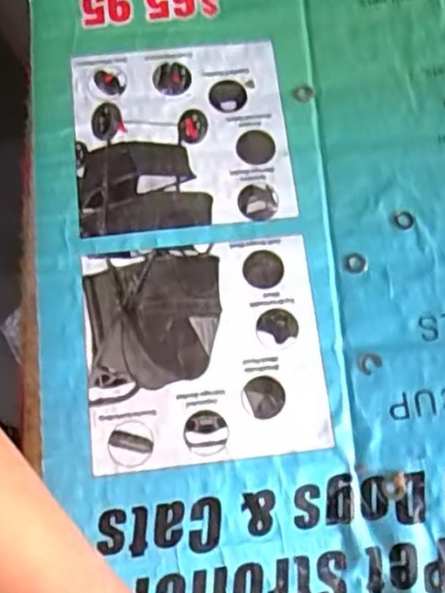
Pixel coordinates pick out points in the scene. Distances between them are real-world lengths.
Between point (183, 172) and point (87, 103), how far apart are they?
0.063 m

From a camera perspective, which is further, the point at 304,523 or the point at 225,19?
the point at 225,19

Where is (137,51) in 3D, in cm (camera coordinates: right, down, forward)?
(-4.4, -12.7, 35.7)

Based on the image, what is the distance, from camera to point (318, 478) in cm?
30.4

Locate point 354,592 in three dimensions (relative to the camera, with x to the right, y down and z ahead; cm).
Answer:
(5.5, 12.3, 29.4)

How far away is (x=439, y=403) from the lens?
12.17 inches

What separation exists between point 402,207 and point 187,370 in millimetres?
127

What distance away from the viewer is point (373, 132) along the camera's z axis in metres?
0.342

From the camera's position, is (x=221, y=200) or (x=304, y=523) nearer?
(x=304, y=523)

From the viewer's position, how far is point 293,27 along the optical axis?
14.22 inches

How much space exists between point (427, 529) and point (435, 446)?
3.5cm

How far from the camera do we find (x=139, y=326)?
1.041ft

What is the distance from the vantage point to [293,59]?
354 millimetres

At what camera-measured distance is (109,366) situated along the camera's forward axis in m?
0.314

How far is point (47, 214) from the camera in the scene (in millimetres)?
331

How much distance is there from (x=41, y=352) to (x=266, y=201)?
0.126 meters

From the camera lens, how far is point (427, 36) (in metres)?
0.355

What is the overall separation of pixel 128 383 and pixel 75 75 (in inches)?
6.30

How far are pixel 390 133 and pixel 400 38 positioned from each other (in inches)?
2.19

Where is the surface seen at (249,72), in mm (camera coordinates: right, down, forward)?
(14, -115, 353)
